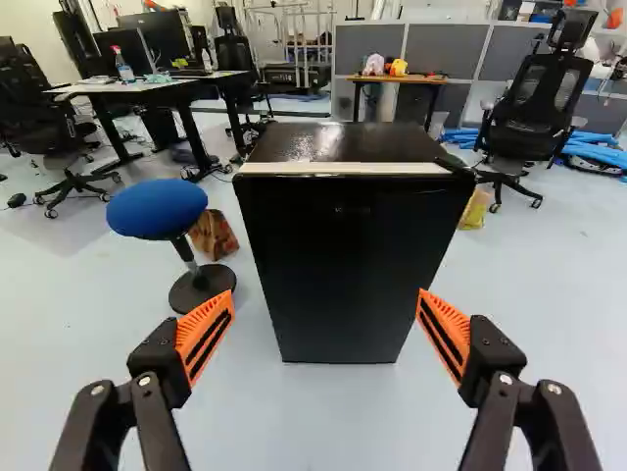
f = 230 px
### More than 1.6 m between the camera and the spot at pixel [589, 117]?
Yes.

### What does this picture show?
Two grippers with orange fingers face a black box-shaped appliance like a mini fridge on a pale floor, with a blue-seated stool, desks and office chairs around it.

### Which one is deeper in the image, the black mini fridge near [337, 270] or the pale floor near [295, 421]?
the pale floor

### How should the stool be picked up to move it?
Grip its central post and lift.

